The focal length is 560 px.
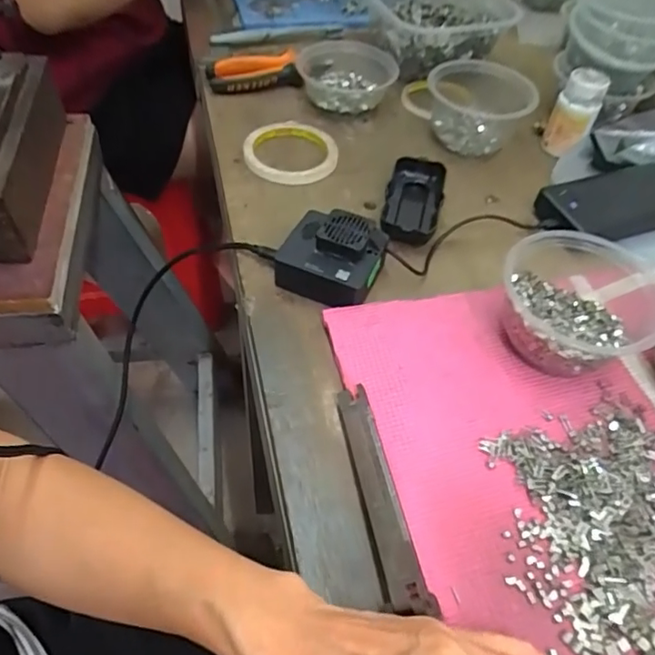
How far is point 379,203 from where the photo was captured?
1.783 ft

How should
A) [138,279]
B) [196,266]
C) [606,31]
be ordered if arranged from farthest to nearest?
1. [196,266]
2. [138,279]
3. [606,31]

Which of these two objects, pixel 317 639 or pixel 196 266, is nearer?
pixel 317 639

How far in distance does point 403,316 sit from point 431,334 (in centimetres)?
2.8

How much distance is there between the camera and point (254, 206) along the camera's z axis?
54.6 cm

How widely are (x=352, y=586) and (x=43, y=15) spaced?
0.90 m

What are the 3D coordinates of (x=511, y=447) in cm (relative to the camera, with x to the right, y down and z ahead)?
(12.5, 8.1, 37.9)

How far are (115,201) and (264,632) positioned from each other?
0.61 metres

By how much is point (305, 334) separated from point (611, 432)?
233 millimetres

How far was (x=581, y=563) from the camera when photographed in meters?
0.33

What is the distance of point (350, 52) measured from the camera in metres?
0.65

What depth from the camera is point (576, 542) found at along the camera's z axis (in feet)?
1.12

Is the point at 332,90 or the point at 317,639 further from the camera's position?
the point at 332,90

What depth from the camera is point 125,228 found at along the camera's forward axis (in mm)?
775

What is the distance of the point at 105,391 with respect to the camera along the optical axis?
60.3 centimetres

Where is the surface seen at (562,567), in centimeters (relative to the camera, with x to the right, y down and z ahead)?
(14.0, 14.3, 33.3)

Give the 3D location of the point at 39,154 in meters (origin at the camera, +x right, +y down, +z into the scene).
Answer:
(-0.305, -0.184, 0.595)

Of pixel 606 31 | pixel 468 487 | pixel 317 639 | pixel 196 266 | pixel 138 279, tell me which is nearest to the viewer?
pixel 317 639

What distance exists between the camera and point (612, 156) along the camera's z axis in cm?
60.5

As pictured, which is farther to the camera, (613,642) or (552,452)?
(552,452)

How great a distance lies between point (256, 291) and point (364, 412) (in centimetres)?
15.3

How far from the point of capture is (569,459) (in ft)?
1.23

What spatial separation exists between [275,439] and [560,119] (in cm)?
45.5
